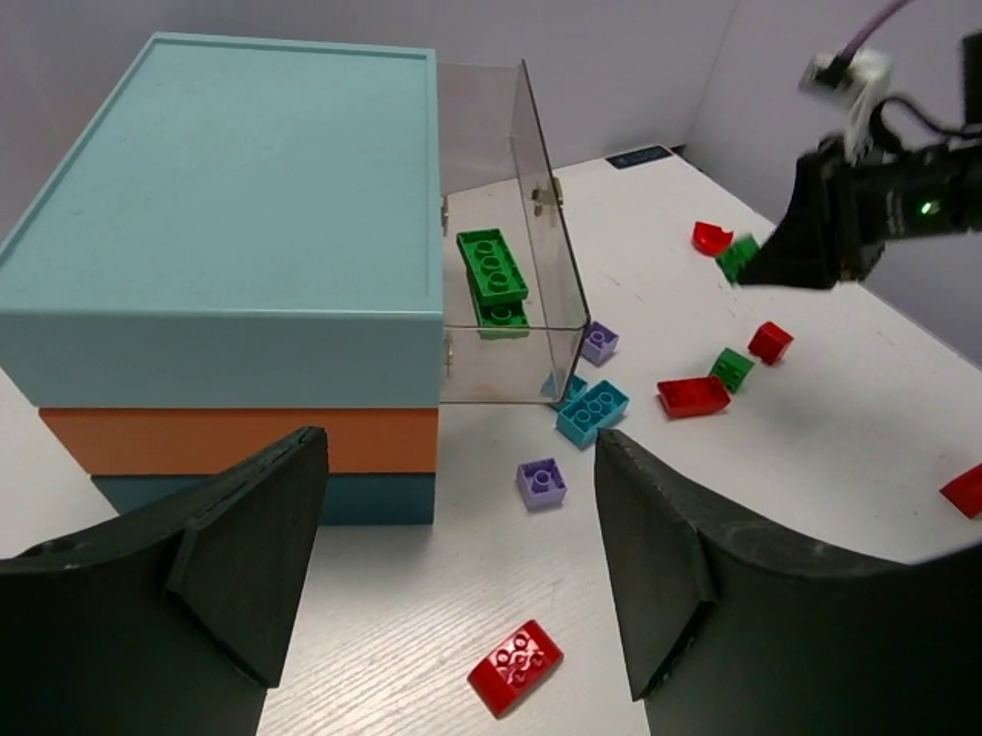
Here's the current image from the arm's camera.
### On which side of the gripper does the green lego at (x=493, y=269) appear in the picture, right or left?
right

### Would a rightward motion of the gripper carry it toward the red lego at (x=507, y=675)?
yes

### In the wrist camera image, which vertical direction is the red lego at (x=507, y=675) from the green lego at (x=493, y=269)? Reply with down or up.
down

